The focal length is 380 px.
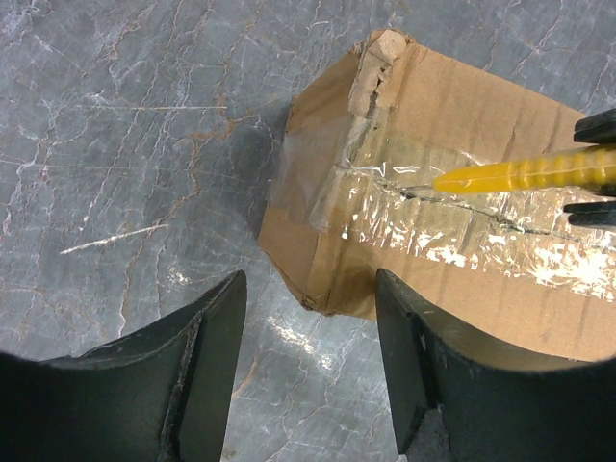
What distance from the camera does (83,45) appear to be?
0.760 ft

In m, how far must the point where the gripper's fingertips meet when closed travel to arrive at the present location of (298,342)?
0.152

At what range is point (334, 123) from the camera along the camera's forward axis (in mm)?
154

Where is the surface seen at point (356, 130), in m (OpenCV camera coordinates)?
(0.016, -0.038, 0.139)

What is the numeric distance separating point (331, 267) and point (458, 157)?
68 mm

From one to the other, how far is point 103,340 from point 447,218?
23.2 centimetres

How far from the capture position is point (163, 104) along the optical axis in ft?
0.810

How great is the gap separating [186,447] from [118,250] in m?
0.197

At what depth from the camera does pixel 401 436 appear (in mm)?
106

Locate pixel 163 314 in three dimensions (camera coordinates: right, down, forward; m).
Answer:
(-0.104, 0.056, 0.259)

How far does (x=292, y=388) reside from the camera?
0.288 m

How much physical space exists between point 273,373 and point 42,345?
155 millimetres

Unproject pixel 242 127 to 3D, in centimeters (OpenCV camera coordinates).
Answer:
(-5.0, -7.3, 26.1)

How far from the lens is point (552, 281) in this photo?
0.173 meters

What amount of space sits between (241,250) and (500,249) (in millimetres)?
170

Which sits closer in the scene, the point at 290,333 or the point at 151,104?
the point at 151,104

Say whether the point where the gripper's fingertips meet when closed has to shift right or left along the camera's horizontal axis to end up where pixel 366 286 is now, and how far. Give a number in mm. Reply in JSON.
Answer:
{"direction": "right", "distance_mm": 22}

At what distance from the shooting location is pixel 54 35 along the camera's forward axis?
0.227m

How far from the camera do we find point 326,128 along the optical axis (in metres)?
0.165

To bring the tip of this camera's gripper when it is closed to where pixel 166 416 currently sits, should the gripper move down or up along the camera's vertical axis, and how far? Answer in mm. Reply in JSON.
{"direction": "down", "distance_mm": 17}

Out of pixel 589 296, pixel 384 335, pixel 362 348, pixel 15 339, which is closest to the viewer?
pixel 384 335

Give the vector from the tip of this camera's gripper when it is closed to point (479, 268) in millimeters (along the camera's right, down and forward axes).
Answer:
(73, -3, 11)

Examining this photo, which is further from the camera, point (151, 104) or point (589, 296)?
point (151, 104)

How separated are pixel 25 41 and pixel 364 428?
359 millimetres

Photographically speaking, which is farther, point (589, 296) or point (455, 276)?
point (589, 296)

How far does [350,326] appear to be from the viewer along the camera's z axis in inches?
11.65

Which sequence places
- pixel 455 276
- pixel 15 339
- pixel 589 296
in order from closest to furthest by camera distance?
pixel 455 276 < pixel 589 296 < pixel 15 339
